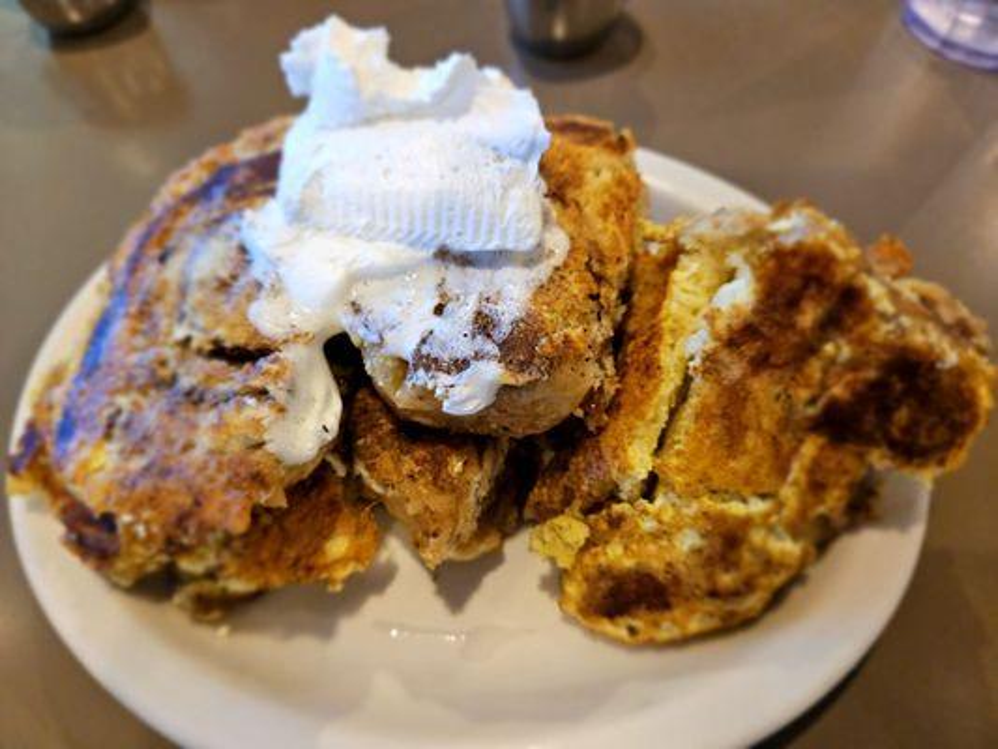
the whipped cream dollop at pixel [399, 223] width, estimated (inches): 2.9
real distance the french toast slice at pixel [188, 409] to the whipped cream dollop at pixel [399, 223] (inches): 2.6
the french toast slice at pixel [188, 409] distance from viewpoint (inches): 10.0
